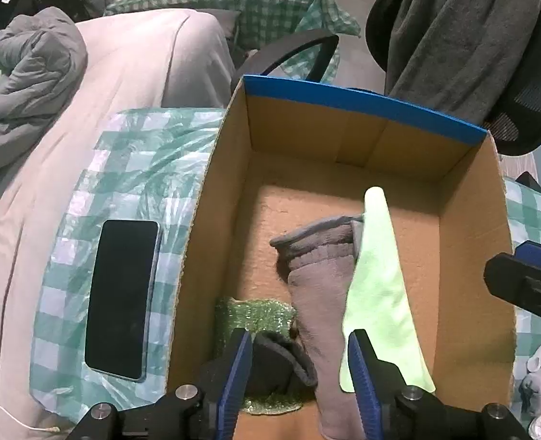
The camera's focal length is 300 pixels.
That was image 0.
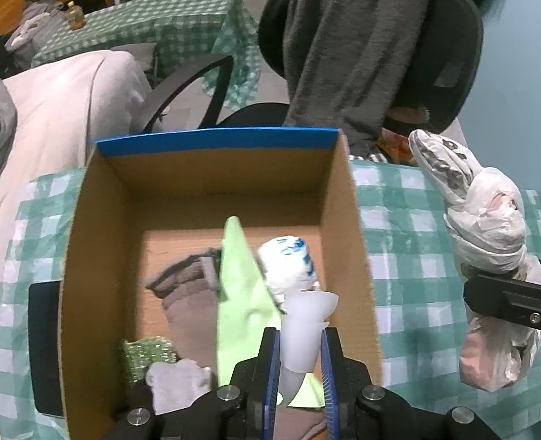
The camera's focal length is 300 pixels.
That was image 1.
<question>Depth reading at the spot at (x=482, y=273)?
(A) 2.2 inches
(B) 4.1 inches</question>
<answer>B</answer>
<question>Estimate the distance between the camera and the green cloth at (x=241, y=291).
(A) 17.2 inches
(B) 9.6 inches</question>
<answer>B</answer>
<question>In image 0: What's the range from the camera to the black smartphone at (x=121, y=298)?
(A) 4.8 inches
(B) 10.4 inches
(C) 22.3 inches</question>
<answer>B</answer>
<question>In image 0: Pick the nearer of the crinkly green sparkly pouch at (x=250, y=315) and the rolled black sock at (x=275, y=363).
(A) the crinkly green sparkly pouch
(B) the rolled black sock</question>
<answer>B</answer>
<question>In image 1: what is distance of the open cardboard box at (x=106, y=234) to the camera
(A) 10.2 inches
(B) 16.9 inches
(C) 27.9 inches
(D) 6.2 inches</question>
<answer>A</answer>
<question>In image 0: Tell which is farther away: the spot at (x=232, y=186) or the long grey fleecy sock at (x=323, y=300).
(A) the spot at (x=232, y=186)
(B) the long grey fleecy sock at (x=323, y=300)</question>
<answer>A</answer>
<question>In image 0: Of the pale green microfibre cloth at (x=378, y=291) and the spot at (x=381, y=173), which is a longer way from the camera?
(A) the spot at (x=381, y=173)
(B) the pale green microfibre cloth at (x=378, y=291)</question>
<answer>A</answer>
